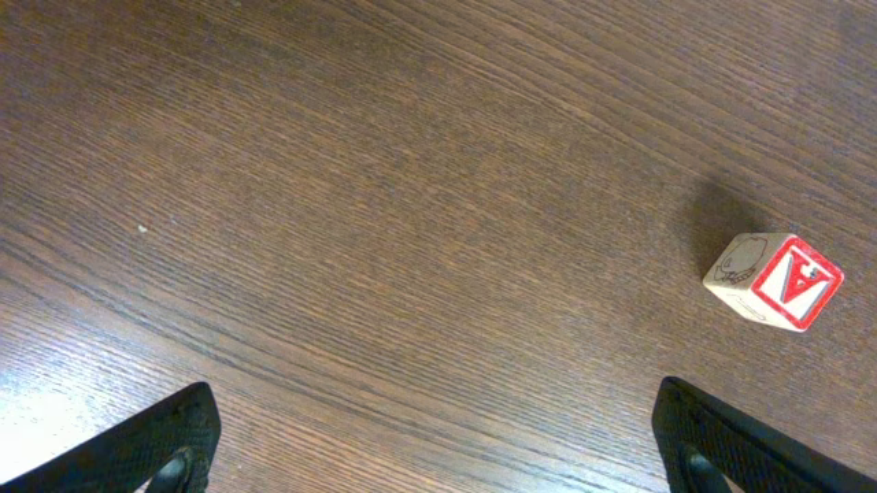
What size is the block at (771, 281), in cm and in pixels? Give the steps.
Actual size ≈ 4.0 cm
Opposite edges: (745, 316), (802, 241)
Size in pixels = √((802 − 745)² + (316 − 241)²) = 94 px
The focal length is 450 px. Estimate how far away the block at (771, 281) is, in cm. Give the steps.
Distance = focal length × actual size / size in pixels = 450 × 4.0 / 94 = 19.1 cm
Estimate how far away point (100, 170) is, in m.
0.194
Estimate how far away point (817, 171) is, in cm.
20.9
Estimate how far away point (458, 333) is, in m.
0.203
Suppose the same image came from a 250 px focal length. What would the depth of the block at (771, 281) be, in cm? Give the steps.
Distance = focal length × actual size / size in pixels = 250 × 4.0 / 94 = 10.6 cm
